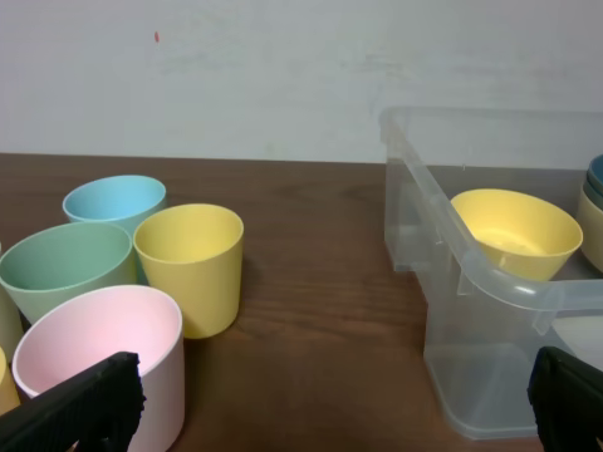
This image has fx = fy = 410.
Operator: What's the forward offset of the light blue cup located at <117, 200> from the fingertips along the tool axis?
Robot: 261 millimetres
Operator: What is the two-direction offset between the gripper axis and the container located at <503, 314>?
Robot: right by 80 millimetres, down by 44 millimetres
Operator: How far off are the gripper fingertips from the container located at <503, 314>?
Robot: 120 millimetres
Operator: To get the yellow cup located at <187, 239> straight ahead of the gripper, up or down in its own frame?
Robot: down
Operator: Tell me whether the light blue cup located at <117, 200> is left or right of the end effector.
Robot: left
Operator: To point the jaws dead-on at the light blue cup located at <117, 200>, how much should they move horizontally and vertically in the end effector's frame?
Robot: left by 186 millimetres, down by 64 millimetres
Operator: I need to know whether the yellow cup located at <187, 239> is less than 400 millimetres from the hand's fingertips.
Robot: yes
